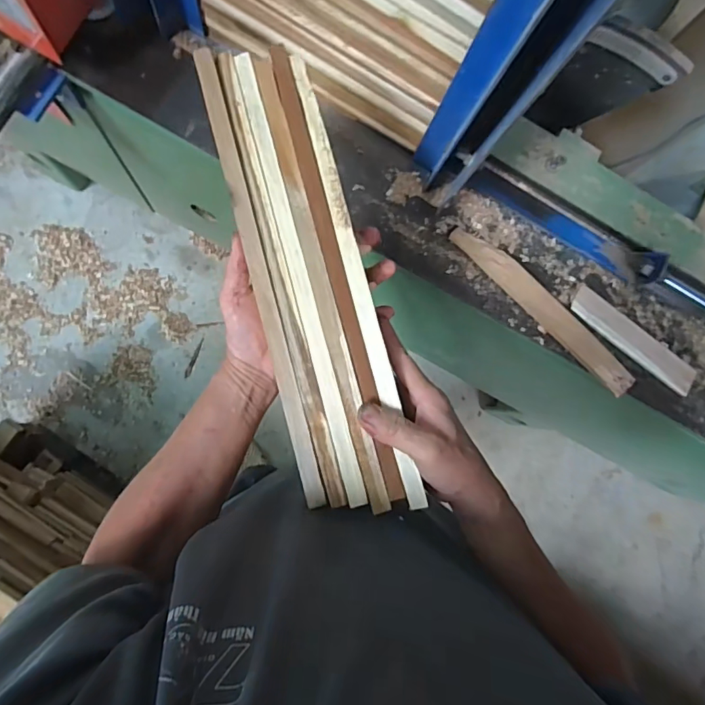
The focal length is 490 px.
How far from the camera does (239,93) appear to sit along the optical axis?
45.0 cm

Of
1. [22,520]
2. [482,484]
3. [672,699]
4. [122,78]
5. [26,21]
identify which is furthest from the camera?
[672,699]

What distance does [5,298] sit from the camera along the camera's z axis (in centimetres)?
137.1

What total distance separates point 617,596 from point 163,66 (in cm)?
193.3

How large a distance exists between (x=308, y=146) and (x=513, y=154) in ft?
1.333

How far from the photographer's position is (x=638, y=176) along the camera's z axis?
944mm

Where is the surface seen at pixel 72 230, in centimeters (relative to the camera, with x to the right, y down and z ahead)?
(-80.8, -35.3, 141.9)

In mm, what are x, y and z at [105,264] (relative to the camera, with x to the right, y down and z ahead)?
(-714, -254, 1421)

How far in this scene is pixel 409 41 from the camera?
0.522 m

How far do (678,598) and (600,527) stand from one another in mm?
370

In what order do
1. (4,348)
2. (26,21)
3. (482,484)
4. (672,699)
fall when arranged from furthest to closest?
(672,699), (4,348), (26,21), (482,484)

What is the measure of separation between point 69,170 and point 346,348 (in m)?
1.293

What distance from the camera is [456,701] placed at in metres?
0.240

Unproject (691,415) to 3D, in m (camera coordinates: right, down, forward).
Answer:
(0.525, 0.097, 0.762)

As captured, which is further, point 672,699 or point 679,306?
point 672,699

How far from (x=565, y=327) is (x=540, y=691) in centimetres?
54.9

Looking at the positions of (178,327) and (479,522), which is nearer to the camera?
(479,522)

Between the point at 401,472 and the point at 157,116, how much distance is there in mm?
596

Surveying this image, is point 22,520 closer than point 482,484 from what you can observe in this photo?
No

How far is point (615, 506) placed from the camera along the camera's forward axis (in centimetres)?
159.0

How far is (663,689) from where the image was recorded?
1.631 m

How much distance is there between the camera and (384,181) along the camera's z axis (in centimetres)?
71.4

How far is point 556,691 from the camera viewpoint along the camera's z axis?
0.286 m
